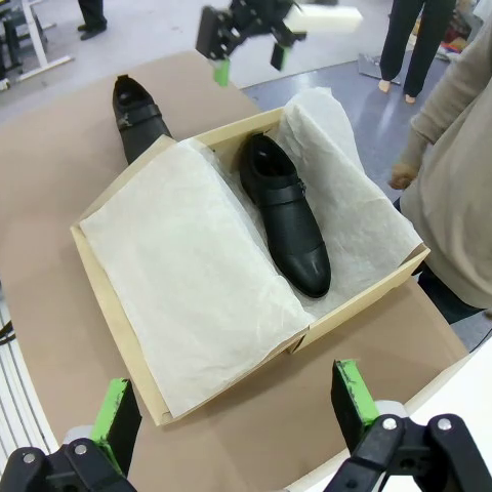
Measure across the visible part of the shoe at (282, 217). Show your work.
Real span: about 6.8 cm
Edge pixels: (264, 225), (309, 207)
Span in pixels = sqrt((309 - 264)^2 + (225 - 207)^2) = 48 px
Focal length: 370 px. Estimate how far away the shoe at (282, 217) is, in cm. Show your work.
Depth = focal length * real span / span in pixels = 370 * 6.8 / 48 = 52.4 cm
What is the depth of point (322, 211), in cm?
54.6
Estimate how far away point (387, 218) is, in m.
0.462
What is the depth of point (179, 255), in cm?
47.7
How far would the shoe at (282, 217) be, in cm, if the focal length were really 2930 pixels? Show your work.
Depth = focal length * real span / span in pixels = 2930 * 6.8 / 48 = 415.1 cm
